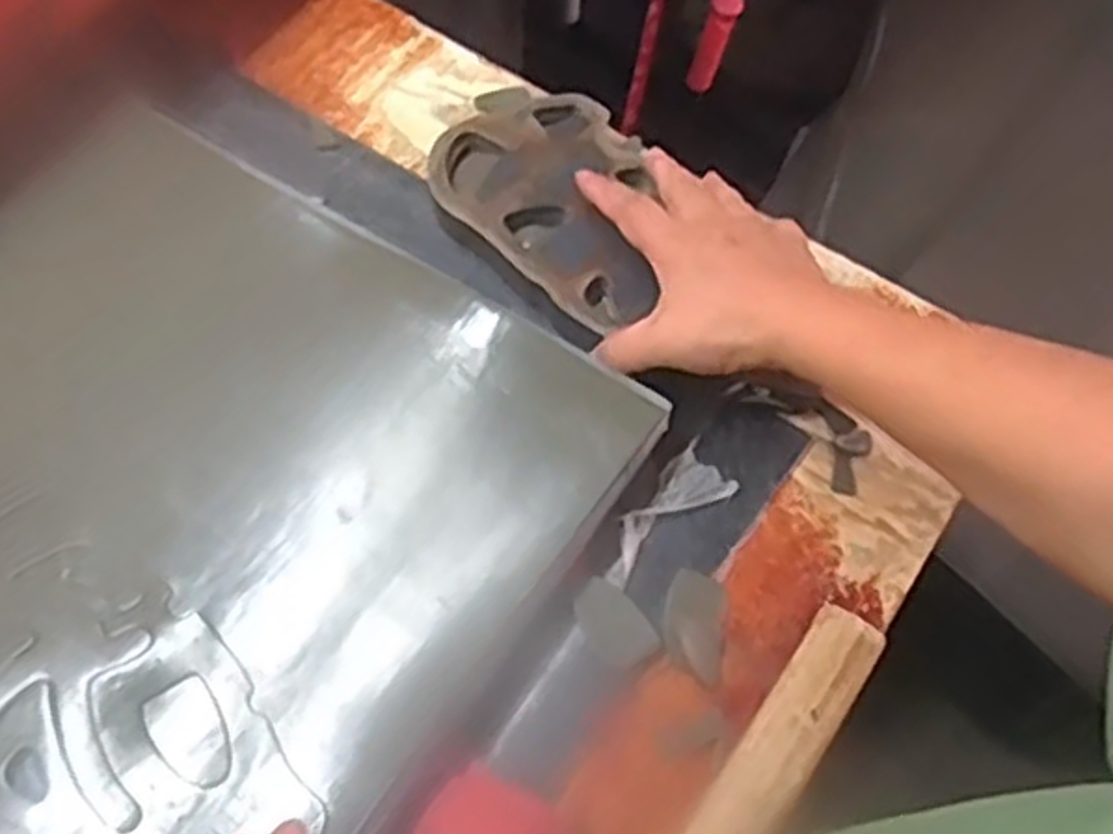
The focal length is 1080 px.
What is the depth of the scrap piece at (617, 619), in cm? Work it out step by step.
Endpoints: (581, 591), (646, 663)
Physical span ≈ 4.5 cm
Apparent span = √((646 − 581)² + (663 − 591)²) = 97 px
Depth = focal length × physical span / apparent span = 1080 × 4.5 / 97 = 50.1 cm
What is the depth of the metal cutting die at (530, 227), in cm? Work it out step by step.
Endpoints: (447, 128), (656, 305)
Physical span ≈ 15.2 cm
Apparent span = √((656 − 447)² + (305 − 128)²) = 274 px
Depth = focal length × physical span / apparent span = 1080 × 15.2 / 274 = 59.9 cm
